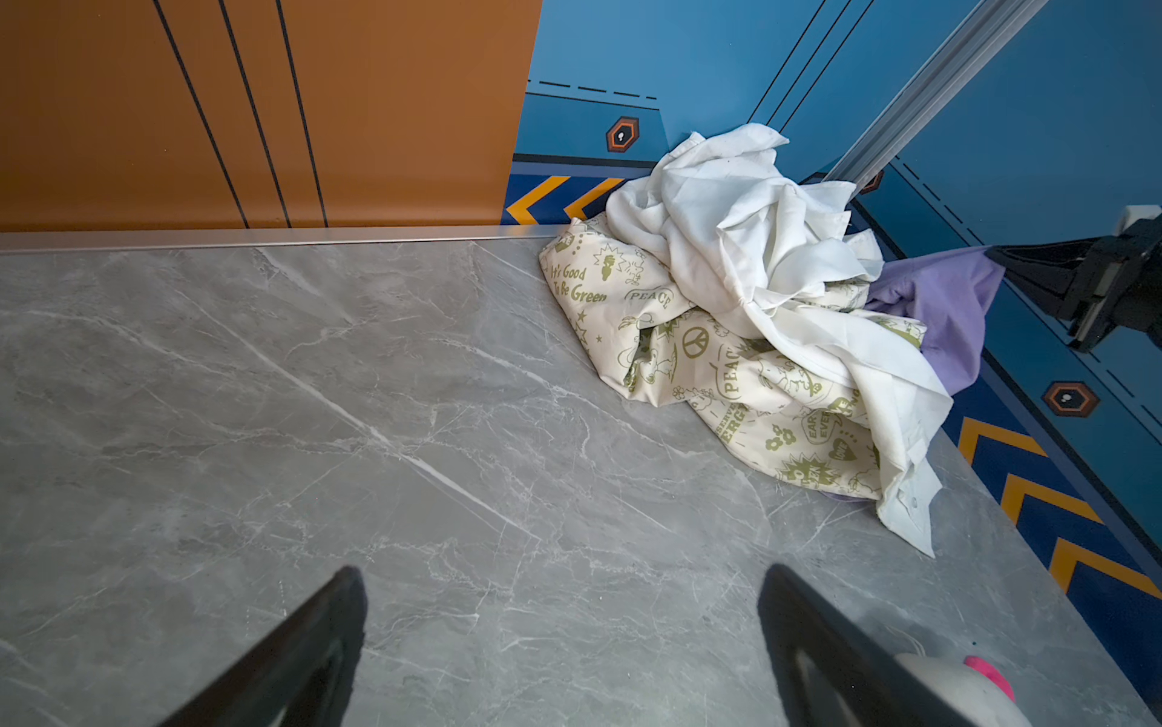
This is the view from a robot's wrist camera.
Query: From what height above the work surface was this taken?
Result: ~356 mm
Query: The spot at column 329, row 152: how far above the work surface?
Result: ~67 mm
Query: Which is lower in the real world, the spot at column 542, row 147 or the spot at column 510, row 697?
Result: The spot at column 510, row 697
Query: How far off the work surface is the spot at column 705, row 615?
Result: ~0 mm
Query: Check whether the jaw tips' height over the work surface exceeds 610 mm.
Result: No
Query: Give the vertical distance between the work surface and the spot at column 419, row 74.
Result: ~146 mm
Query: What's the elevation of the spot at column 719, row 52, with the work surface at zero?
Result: ~208 mm
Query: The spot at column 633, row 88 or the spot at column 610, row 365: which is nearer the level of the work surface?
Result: The spot at column 610, row 365
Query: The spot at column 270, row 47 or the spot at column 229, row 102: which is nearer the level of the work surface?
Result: The spot at column 229, row 102
